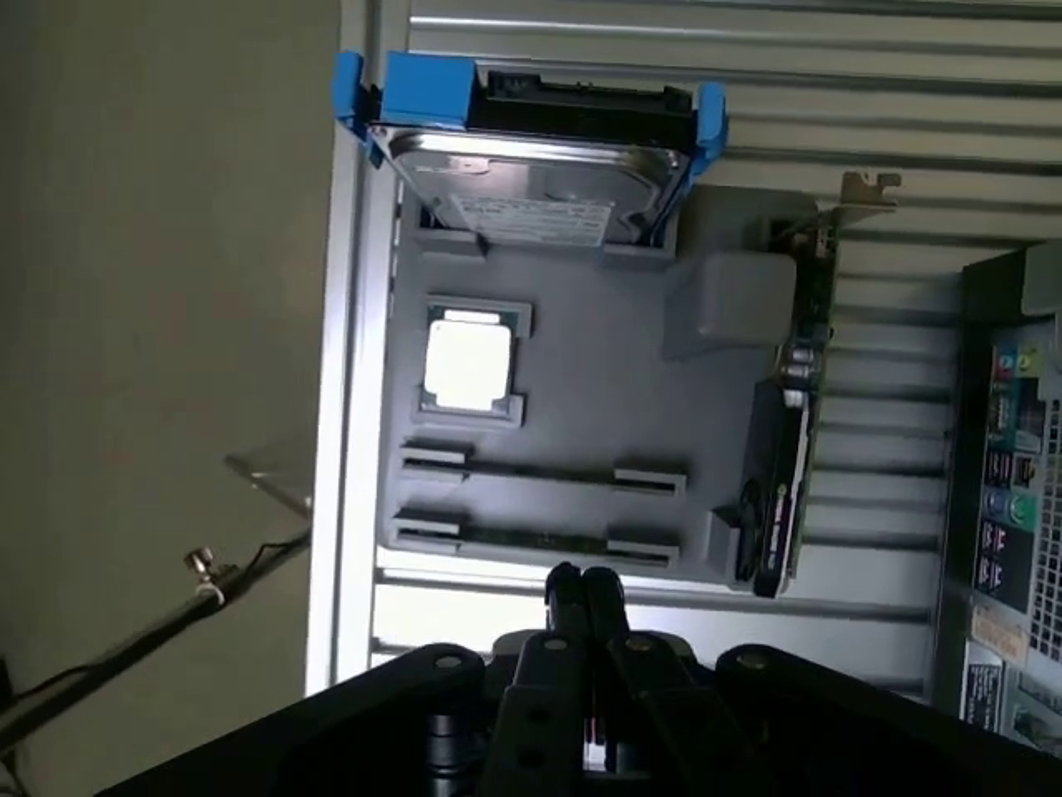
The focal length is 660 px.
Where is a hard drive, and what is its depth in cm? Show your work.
Position in the image: (515, 158)
Endpoints: (362, 138), (699, 172)
Apparent size = √((699 - 362)² + (172 - 138)²) = 339 px
Physical size ≈ 11.0 cm
Depth = focal length · physical size / apparent size = 660 · 11.0 / 339 = 21.4 cm
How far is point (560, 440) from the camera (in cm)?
34.1
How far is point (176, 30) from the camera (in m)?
1.248
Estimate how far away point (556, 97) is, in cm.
19.2
